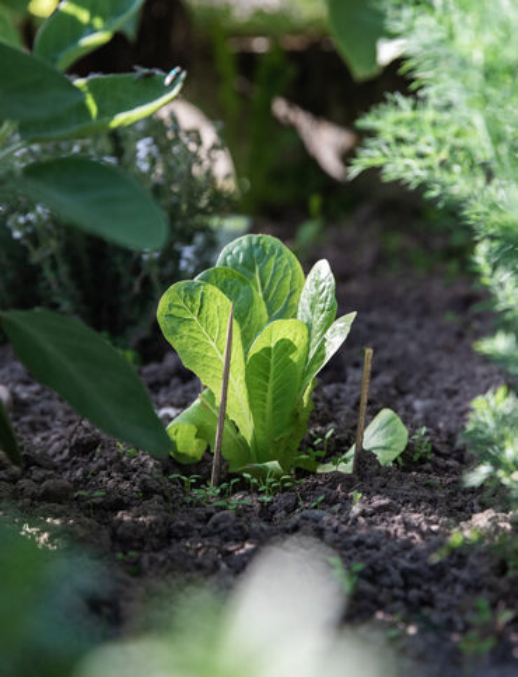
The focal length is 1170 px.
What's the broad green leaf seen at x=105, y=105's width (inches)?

1.2

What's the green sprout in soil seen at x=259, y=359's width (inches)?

4.6

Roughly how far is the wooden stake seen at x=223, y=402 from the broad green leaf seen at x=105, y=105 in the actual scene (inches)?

6.8

